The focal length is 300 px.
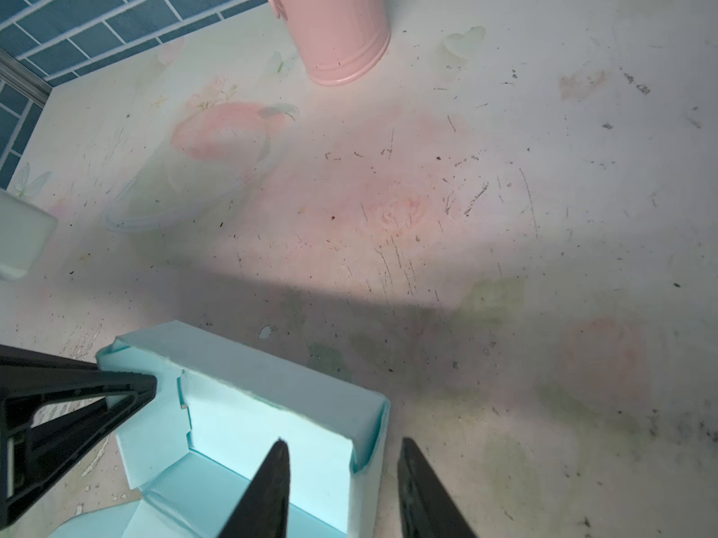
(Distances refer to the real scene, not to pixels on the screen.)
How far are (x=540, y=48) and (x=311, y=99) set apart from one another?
0.663 feet

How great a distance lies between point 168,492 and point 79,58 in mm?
696

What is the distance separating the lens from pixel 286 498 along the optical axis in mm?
85

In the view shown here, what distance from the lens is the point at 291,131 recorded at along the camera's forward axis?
31.4cm

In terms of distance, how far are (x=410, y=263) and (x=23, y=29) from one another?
2.422 feet

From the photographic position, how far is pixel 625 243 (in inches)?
7.68

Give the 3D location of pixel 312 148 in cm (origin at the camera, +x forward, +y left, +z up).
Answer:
(29.8, 4.6, 10.9)

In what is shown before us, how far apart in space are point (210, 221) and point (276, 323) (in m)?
0.14

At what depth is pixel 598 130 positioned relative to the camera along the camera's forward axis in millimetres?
223

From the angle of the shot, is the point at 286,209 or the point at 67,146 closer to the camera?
the point at 286,209

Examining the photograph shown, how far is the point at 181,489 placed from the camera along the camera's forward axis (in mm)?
192

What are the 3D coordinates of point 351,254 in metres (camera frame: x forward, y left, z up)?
(0.246, 0.007, 0.010)

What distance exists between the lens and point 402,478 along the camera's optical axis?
0.281ft

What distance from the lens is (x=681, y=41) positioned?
22.8 centimetres

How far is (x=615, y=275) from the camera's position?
0.625 ft

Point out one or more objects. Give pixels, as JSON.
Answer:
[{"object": "box", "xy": [264, 419]}]

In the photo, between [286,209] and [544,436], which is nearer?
[544,436]

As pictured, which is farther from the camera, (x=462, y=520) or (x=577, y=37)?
(x=577, y=37)
